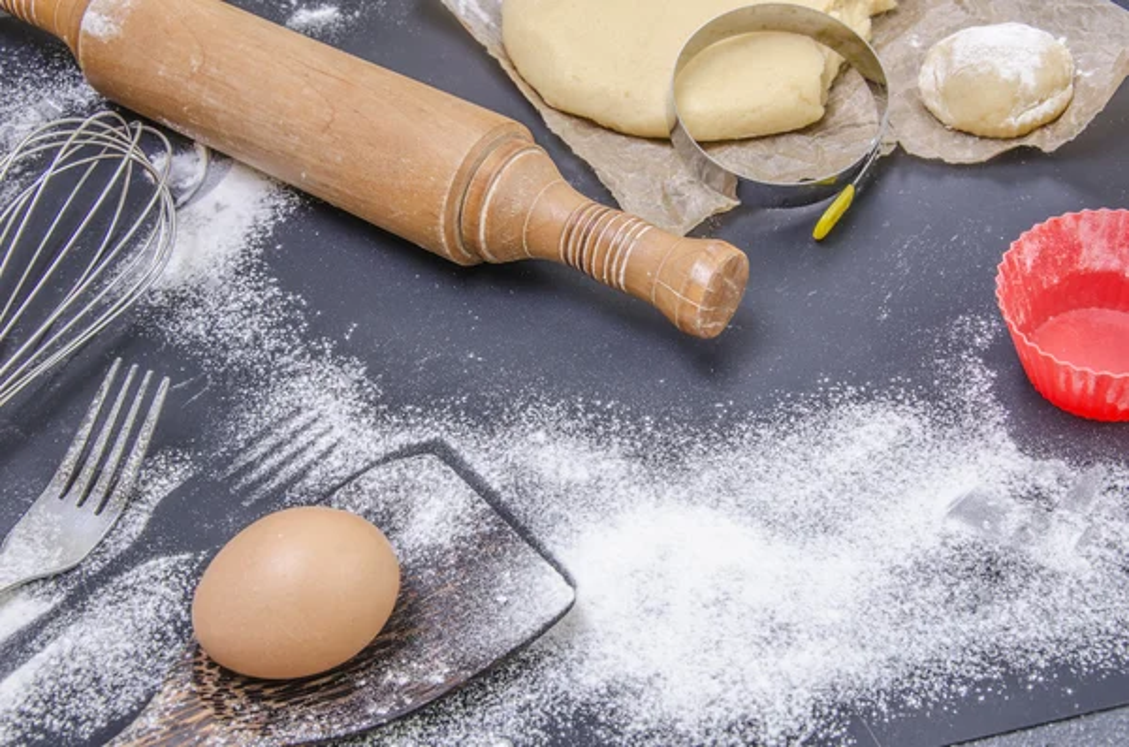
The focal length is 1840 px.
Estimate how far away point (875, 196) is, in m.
0.606
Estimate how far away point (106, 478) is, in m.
0.534
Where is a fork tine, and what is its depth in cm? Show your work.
Location: (117, 448)
Opposite edges: (93, 510), (151, 371)
Size in pixels = sqrt((151 - 93)**2 + (510 - 371)**2) = 151 px
Actual size ~ 4.4 cm
Depth = focal length * actual size / size in pixels = 1840 * 4.4 / 151 = 53.6 cm
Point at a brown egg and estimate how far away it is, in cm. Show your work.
Location: (296, 593)
Opposite edges: (196, 636), (392, 552)
Size in pixels = sqrt((392 - 196)**2 + (636 - 552)**2) = 213 px
Actual size ~ 5.5 cm
Depth = focal length * actual size / size in pixels = 1840 * 5.5 / 213 = 47.5 cm
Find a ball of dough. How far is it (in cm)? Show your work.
Location: (998, 79)
Opposite edges: (919, 83), (1073, 76)
Size in pixels = sqrt((1073 - 919)**2 + (83 - 76)**2) = 154 px
Actual size ~ 5.1 cm
Depth = focal length * actual size / size in pixels = 1840 * 5.1 / 154 = 60.9 cm
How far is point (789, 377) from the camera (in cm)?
56.2
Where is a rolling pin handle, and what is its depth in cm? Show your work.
Location: (597, 239)
Opposite edges: (469, 187), (740, 300)
Size in pixels = sqrt((740 - 469)**2 + (300 - 187)**2) = 294 px
Actual size ~ 8.8 cm
Depth = focal length * actual size / size in pixels = 1840 * 8.8 / 294 = 55.1 cm
